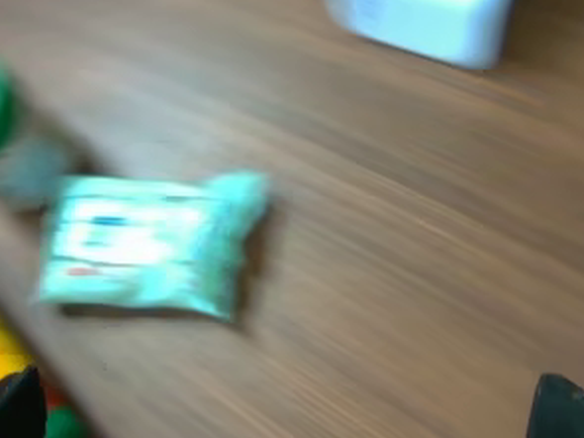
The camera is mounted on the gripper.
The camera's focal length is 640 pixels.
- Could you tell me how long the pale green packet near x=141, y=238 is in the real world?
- roughly 11.4 cm
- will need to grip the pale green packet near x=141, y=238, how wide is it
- roughly 6.6 cm
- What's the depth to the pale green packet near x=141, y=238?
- roughly 33.9 cm
